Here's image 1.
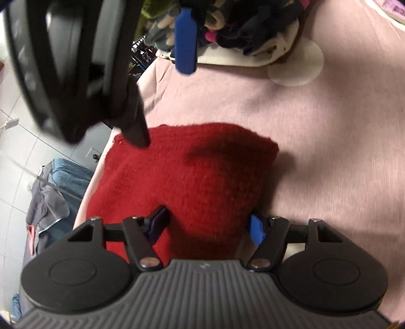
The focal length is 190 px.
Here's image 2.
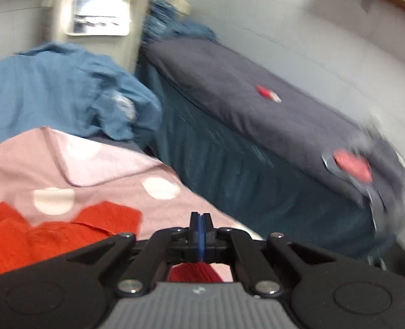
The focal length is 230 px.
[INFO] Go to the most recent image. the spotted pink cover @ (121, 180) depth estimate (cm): 42.1
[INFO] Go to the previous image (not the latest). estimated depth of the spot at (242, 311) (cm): 4.0
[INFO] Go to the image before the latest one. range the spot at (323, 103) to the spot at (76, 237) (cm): 17.7
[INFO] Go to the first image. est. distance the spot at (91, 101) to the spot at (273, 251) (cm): 9.3
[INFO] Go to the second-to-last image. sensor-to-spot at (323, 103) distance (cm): 11.7
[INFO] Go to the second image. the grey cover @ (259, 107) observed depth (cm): 88.2
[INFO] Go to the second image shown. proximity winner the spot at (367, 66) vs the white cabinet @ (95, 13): white cabinet @ (95, 13)
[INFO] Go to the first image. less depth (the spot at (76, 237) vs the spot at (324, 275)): spot at (324, 275)
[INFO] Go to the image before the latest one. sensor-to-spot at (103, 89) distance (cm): 6.2
